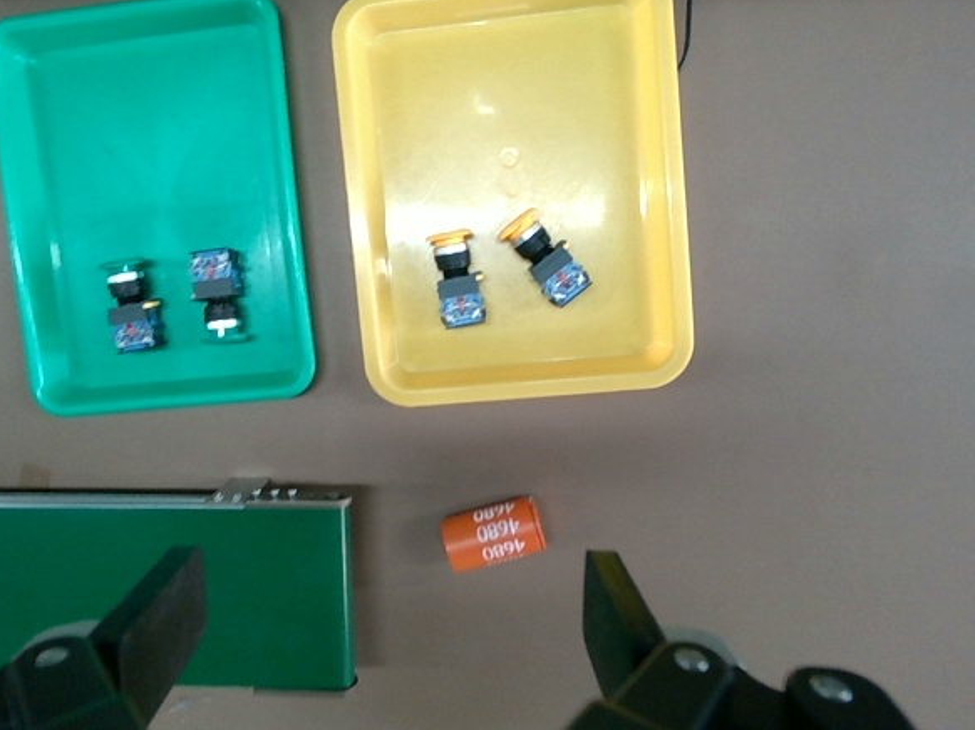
Moving straight along its axis, the tool tip reaches the level of the yellow tray located at <500, 94> after 15 inches.
Aligning the TCP with the yellow tray located at <500, 94> requires a shift to the right.
The gripper, to aim squarely at the yellow tray located at <500, 94>, must move in the image up.
